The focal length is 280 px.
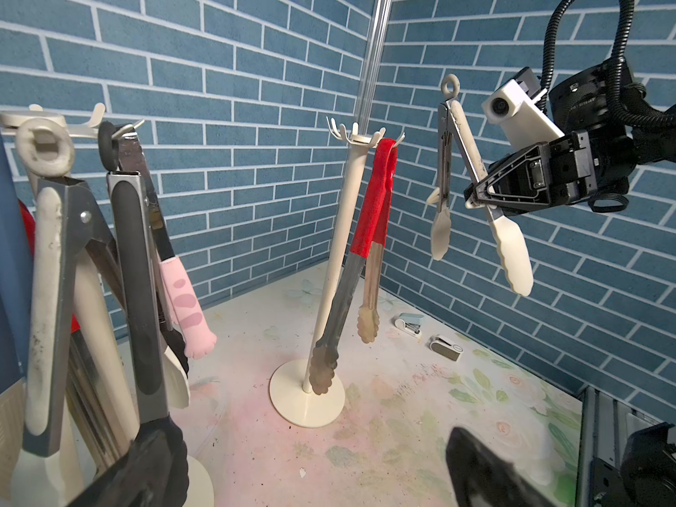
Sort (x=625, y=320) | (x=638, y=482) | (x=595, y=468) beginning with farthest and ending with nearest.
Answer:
(x=625, y=320) → (x=595, y=468) → (x=638, y=482)

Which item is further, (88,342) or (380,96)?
(380,96)

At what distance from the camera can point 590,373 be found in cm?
69.0

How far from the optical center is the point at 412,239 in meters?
0.88

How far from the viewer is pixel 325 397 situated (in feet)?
1.64

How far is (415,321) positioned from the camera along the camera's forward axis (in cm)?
73.8

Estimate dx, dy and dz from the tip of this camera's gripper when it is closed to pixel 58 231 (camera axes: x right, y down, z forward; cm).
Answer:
(-11.7, -6.6, 2.6)

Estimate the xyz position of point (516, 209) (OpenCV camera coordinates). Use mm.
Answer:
(203, -45, 357)

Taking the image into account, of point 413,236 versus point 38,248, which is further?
point 413,236

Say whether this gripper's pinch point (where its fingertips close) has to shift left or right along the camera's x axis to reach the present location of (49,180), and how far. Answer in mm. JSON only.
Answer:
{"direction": "left", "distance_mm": 121}

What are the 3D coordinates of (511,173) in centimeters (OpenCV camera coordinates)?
(19.1, -8.2, 34.8)

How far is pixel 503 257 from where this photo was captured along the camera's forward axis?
1.129 ft

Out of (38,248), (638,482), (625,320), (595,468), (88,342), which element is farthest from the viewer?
(625,320)

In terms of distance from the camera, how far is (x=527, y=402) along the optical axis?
60.9 cm

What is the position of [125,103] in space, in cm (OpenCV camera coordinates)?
(-33.0, -21.6, 41.6)

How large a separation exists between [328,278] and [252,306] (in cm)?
36.5

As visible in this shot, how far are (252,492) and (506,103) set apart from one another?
54.2 cm

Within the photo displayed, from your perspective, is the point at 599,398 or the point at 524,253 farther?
the point at 599,398

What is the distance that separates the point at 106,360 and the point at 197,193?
1.461ft

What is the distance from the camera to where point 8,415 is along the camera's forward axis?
0.494 ft

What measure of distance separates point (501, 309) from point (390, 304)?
276 millimetres

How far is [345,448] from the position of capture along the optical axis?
1.420 feet

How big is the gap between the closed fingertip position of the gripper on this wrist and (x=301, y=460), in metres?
0.39

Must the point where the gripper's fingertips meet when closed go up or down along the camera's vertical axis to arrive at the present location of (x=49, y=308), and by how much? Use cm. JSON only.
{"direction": "up", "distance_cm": 3.2}

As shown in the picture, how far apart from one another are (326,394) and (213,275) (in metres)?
0.38

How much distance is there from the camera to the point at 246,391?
1.557 feet

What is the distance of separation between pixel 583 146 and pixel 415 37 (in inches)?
23.50
